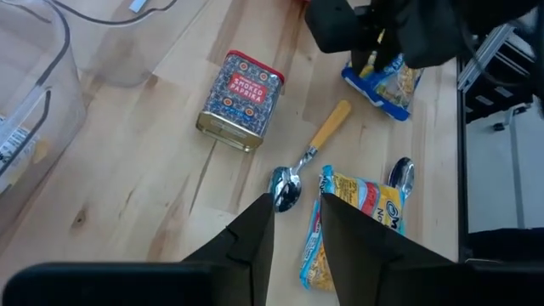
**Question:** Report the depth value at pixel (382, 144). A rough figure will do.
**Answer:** The distance between the camera and pixel (382, 144) comes out to 15 inches.

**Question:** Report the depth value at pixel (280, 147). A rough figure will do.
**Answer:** The distance between the camera and pixel (280, 147) comes out to 13 inches.

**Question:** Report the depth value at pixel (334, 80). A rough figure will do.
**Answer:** The distance between the camera and pixel (334, 80) comes out to 15 inches.

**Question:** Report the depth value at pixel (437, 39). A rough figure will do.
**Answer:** The distance between the camera and pixel (437, 39) comes out to 9 inches.

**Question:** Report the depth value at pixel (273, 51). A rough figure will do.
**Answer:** The distance between the camera and pixel (273, 51) comes out to 14 inches.

